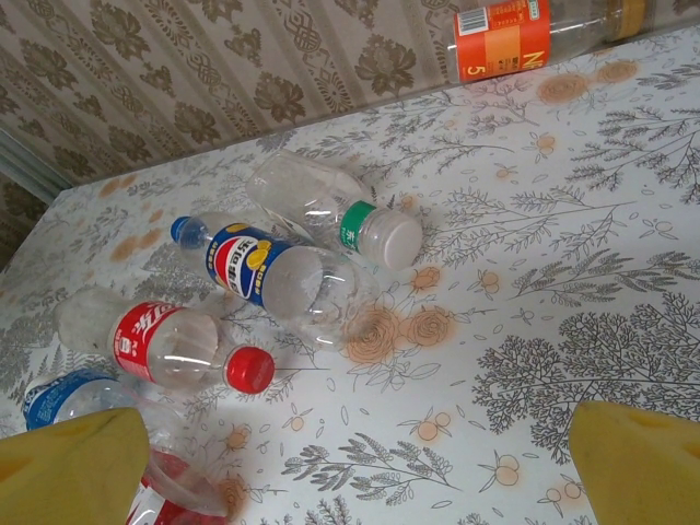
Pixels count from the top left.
<question>Need to know if the point at column 418, row 307 is further from the camera than the point at column 503, row 35.</question>
<answer>no</answer>
<question>Could you work out the distance between the point at column 522, row 335 and the orange-labelled bottle at column 500, row 38 in millimetres? Reply in plain English.</question>
<answer>Estimated: 254 mm.</answer>
<question>hey which is further back, the point at column 524, row 312 or the orange-labelled bottle at column 500, row 38
Reply in plain English.</question>
<answer>The orange-labelled bottle at column 500, row 38 is further.</answer>
